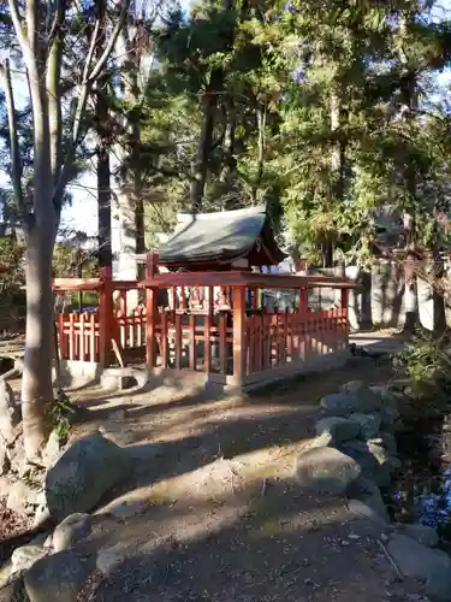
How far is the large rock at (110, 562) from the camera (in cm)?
343.2
